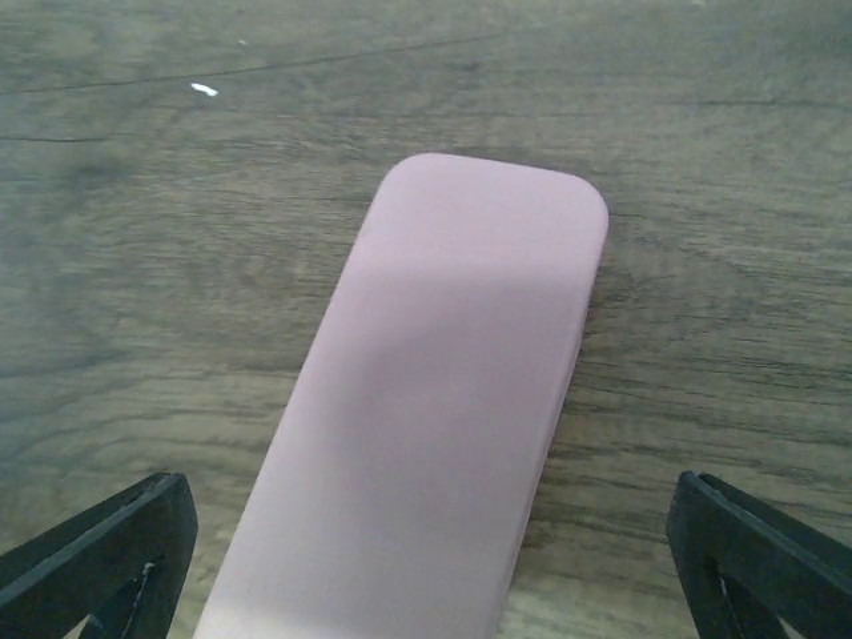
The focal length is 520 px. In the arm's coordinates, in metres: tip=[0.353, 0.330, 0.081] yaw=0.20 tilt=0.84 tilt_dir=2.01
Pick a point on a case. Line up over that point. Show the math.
Case: at (439, 400)
Where the gripper would land: (464, 510)
Error right in the picture ≈ -0.006 m
Error up in the picture ≈ 0.027 m
Picture right, in the arm's axes = (cos(yaw), sin(yaw)) = (cos(0.20), sin(0.20)) = (0.980, 0.199)
Picture up, in the arm's axes = (-sin(yaw), cos(yaw)) = (-0.199, 0.980)
Move = error right × picture right + error up × picture up = -0.006 × (0.980, 0.199) + 0.027 × (-0.199, 0.980) = (-0.011, 0.025) m
New position = tip + move = (0.353, 0.330) + (-0.011, 0.025) = (0.342, 0.355) m
Distance to move = √((-0.011)² + 0.025²) = 0.027 m
Lined up before the move (within 0.02 m)? 0.027 ≥ 0.02, so no
